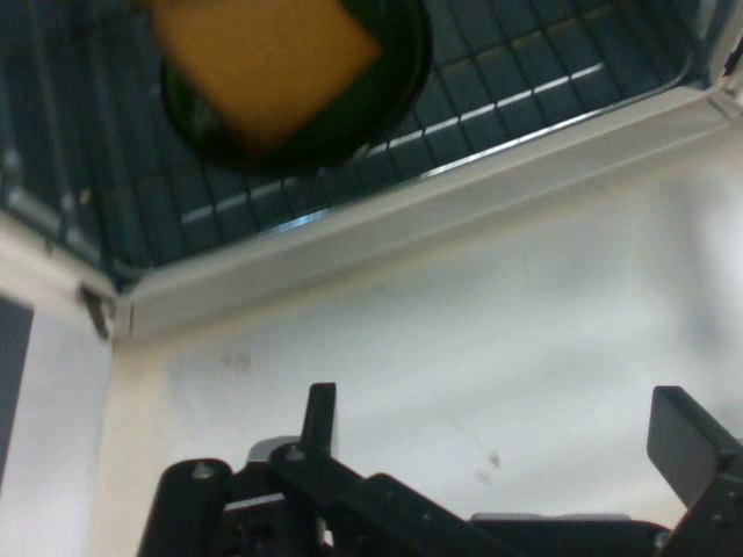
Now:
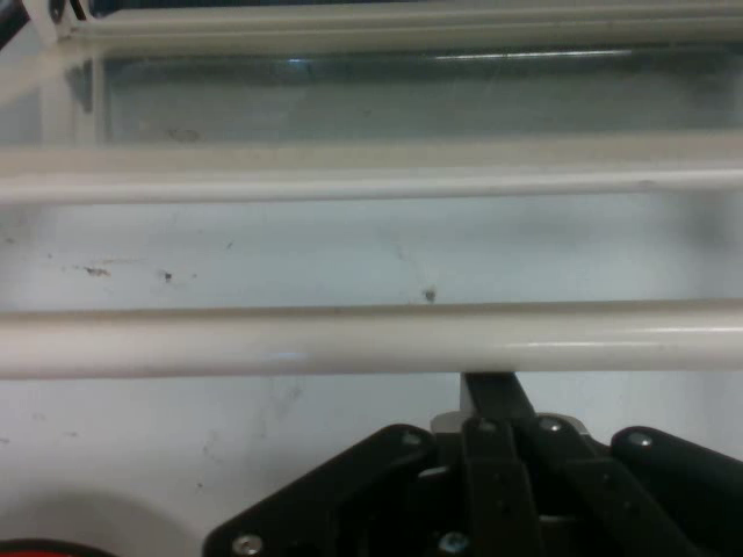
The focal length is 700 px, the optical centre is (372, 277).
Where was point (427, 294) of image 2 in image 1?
[492, 458]
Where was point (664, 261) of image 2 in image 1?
[677, 365]
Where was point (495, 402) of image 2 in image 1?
on the gripper
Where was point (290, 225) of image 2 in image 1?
[361, 425]
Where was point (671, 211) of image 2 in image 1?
[670, 311]
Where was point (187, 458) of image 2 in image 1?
out of view
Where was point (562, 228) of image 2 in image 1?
[584, 356]
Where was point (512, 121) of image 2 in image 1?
[508, 252]
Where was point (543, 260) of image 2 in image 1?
[579, 395]
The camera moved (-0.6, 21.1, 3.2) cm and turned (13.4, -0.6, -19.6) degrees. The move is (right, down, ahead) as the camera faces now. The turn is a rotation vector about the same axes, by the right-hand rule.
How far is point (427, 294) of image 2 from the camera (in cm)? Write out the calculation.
Same point in image 1: (492, 458)
Lens distortion: small
Corrected for the turn = (492, 458) rotated by (-13.4, 0.6, 19.6) degrees = (408, 681)
Shift in y = 681 - 294 = 387 px
Pixels from centre = 681 - 277 = 404 px
Depth = (focal length * move down - pixels from centre * move ahead) / shift = (700 * 21.1 - 404 * 3.2) / 387 = (14770 - 1292.8) / 387 = 13477.2 / 387 = 34.8 cm
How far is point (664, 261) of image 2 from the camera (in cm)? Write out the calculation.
Same point in image 1: (677, 365)
Lens distortion: small
Corrected for the turn = (677, 365) rotated by (-13.4, 0.6, 19.6) degrees = (629, 647)
Shift in y = 647 - 261 = 386 px
Pixels from centre = 647 - 277 = 370 px
Depth = (focal length * move down - pixels from centre * move ahead) / shift = (700 * 21.1 - 370 * 3.2) / 386 = (14770 - 1184) / 386 = 13586 / 386 = 35.2 cm
